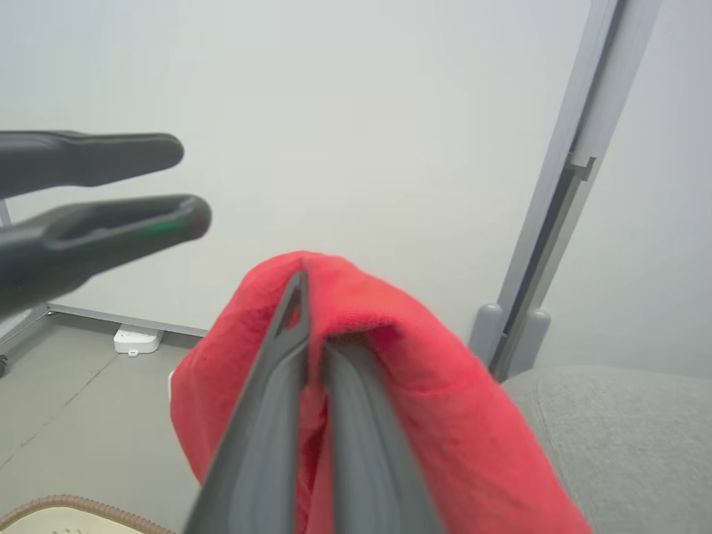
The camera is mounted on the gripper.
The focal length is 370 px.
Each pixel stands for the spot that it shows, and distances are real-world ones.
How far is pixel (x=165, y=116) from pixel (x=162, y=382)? about 20.3 inches
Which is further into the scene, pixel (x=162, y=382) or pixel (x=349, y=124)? pixel (x=162, y=382)
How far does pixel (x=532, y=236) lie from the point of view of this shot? about 23.9 inches
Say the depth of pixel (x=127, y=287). about 28.2 inches
